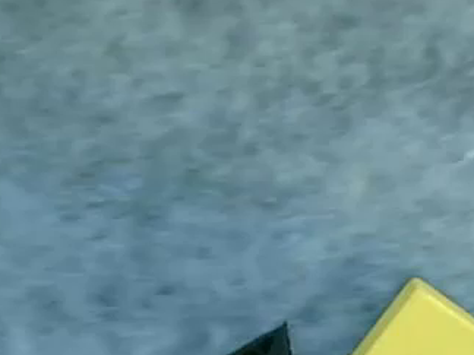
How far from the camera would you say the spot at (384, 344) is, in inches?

I'd say 4 inches.

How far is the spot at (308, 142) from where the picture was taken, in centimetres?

The spot at (308, 142) sits about 11 centimetres away.

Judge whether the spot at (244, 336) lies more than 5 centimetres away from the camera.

Yes

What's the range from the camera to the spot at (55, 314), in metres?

That's 0.12 metres.

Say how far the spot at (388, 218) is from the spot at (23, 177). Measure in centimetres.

About 6 centimetres.

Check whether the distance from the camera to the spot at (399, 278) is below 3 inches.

No

